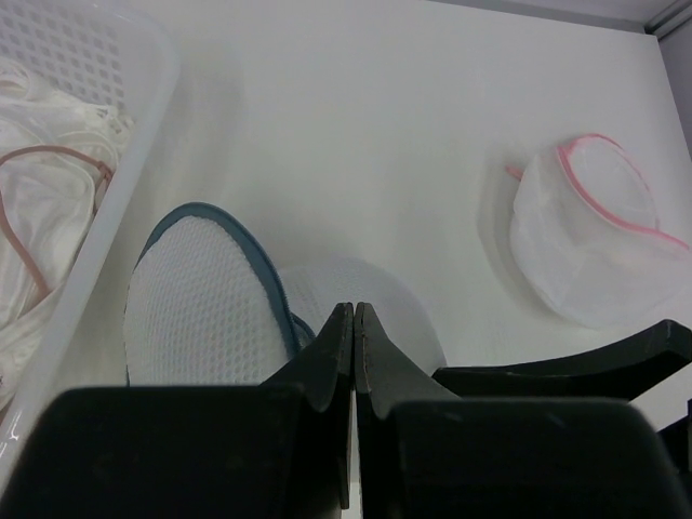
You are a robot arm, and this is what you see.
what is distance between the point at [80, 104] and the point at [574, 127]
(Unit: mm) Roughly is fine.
539 mm.
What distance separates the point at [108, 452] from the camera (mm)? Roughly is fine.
31 mm.
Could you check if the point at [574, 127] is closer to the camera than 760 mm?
Yep.
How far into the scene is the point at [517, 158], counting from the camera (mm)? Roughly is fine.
491 mm.
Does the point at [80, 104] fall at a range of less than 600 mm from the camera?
Yep.
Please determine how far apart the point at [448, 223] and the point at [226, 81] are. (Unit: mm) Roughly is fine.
262 mm.
